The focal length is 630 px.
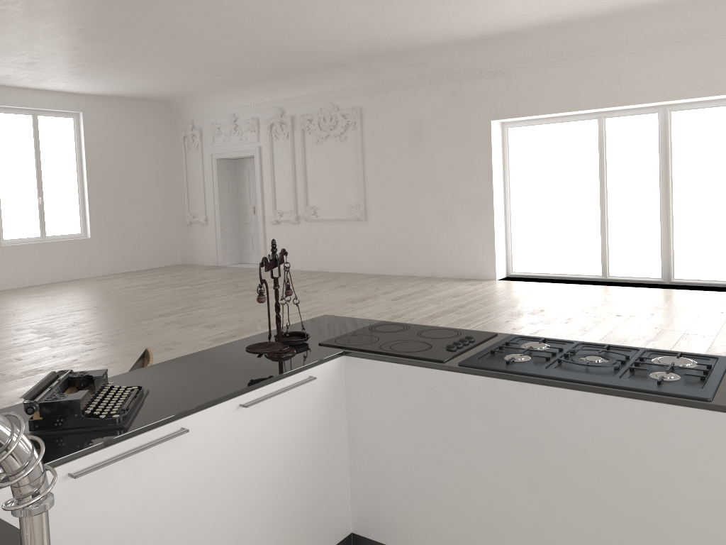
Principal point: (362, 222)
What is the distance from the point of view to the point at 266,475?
2.27 meters

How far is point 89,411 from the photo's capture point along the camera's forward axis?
186 centimetres

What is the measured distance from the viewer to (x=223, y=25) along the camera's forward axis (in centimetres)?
831

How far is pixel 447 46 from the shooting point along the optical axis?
1006 centimetres

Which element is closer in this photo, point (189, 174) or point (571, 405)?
point (571, 405)

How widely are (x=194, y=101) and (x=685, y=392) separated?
44.1 ft

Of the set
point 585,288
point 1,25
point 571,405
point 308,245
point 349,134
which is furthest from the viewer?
point 308,245

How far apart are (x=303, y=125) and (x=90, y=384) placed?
10.6 m

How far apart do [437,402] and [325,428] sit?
19.1 inches

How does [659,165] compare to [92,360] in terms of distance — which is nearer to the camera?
[92,360]

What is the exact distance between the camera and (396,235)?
1134 cm

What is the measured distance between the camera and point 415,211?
11.1 meters

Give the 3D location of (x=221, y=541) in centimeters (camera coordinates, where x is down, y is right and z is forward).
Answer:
(106, -47, 209)

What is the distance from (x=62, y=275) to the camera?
1268 centimetres

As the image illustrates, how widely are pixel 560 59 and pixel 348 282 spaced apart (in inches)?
194

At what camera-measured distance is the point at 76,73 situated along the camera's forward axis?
1093cm

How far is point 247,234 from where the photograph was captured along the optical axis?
568 inches

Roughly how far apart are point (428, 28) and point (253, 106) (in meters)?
5.41

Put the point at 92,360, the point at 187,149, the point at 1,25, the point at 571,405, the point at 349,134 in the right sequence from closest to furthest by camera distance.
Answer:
the point at 571,405, the point at 92,360, the point at 1,25, the point at 349,134, the point at 187,149

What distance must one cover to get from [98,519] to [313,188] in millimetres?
10791

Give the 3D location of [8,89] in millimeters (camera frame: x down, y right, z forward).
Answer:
(-2522, -6708, 11872)

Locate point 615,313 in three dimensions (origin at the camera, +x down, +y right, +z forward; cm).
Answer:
(106, 295, 731)

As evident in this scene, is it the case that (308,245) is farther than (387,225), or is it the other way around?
(308,245)
